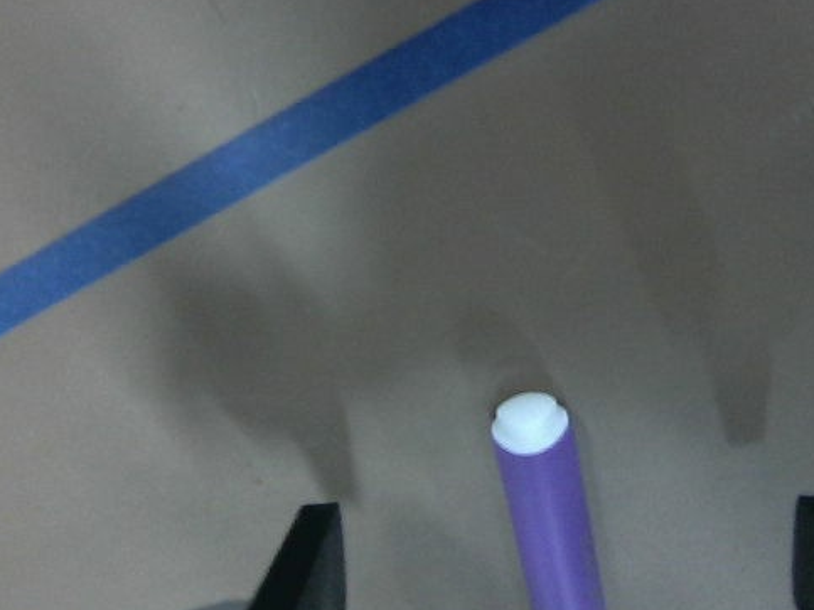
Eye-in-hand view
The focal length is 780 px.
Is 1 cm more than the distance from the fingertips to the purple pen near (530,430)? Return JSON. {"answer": false}
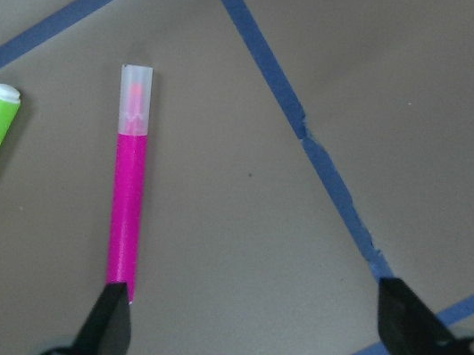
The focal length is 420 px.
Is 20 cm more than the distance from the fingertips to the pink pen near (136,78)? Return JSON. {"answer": true}
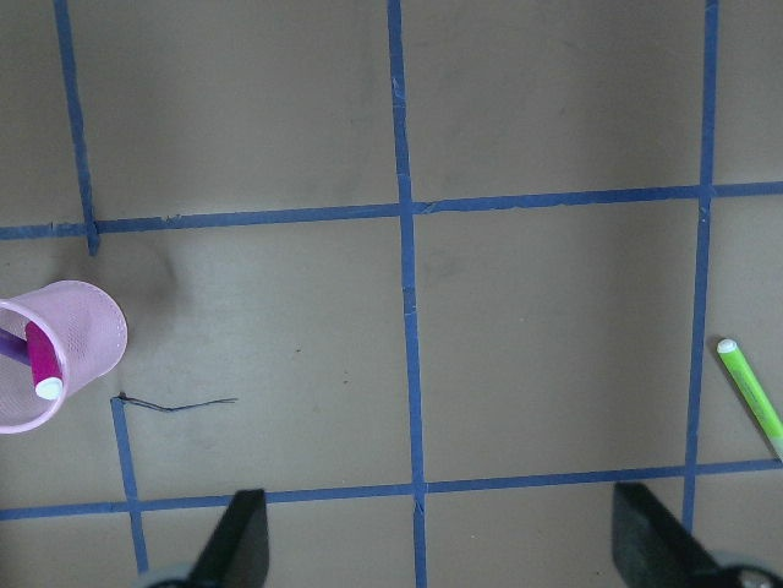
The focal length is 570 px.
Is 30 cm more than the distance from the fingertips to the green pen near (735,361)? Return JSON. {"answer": false}
